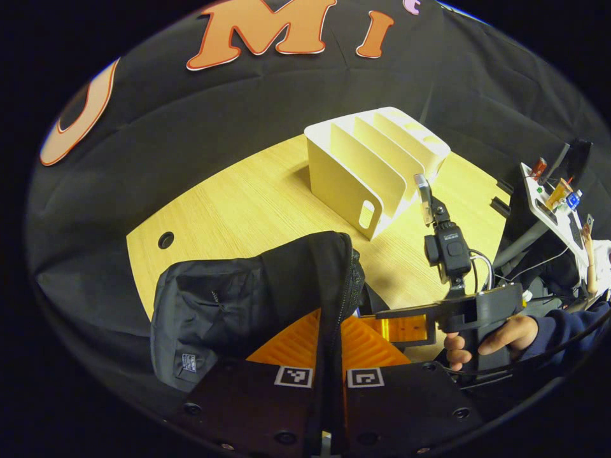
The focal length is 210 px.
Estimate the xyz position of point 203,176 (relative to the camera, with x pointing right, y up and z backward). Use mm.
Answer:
(-322, 184, -560)

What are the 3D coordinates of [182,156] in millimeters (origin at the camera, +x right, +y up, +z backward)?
(-342, 223, -450)

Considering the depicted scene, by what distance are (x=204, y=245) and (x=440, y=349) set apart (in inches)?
23.09

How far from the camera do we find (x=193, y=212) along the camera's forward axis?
502 millimetres

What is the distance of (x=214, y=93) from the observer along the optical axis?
35.3 centimetres

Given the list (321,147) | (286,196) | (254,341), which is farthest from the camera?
(286,196)

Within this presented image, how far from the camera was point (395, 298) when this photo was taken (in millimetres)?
359

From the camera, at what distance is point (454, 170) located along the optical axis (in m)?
0.56

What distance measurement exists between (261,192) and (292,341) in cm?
48.7

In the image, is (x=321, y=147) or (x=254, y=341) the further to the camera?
(x=321, y=147)

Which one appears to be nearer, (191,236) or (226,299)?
(226,299)

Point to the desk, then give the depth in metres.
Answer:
[254, 203], 0.511 metres

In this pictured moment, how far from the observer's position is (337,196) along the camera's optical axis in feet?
1.43

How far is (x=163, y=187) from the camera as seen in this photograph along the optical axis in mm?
477

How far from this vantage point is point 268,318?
0.950ft

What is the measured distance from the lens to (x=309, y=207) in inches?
19.72

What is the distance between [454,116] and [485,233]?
0.64m

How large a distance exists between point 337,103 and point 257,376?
0.78m
